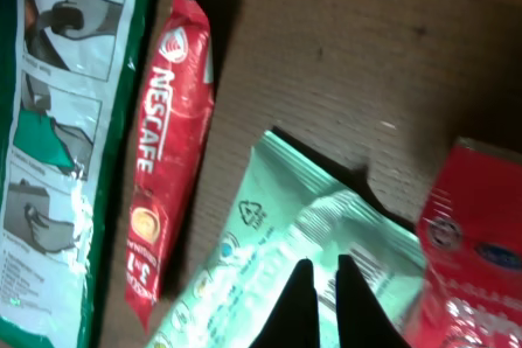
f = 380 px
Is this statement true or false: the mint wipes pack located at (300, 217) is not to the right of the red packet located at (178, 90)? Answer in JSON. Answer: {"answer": "false"}
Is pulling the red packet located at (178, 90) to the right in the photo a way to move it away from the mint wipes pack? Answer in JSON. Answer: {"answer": "no"}
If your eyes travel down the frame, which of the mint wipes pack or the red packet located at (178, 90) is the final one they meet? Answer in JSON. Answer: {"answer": "the mint wipes pack"}
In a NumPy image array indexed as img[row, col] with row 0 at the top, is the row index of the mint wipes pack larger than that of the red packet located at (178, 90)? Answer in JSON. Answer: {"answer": "yes"}
